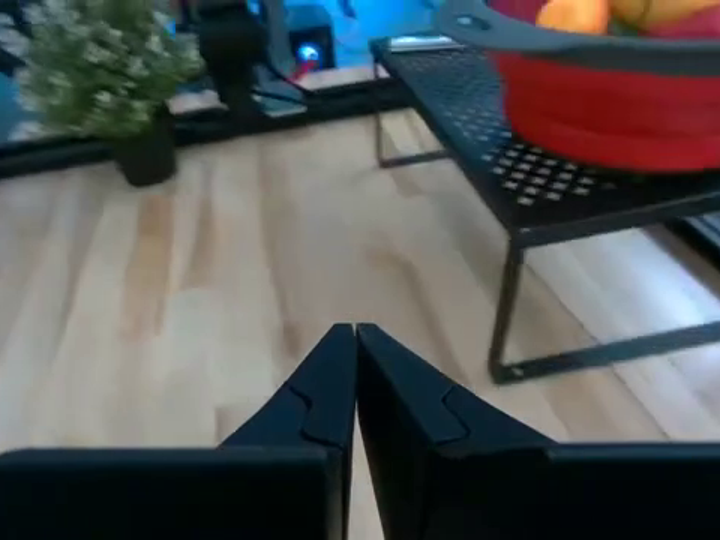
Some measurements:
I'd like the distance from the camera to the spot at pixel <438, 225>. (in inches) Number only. 18.6
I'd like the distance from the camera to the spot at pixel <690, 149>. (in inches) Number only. 9.6
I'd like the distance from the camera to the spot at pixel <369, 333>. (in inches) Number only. 4.0
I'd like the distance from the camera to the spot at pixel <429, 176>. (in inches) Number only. 21.2
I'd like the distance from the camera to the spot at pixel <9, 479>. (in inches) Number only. 1.3
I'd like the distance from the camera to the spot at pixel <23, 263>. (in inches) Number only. 18.3
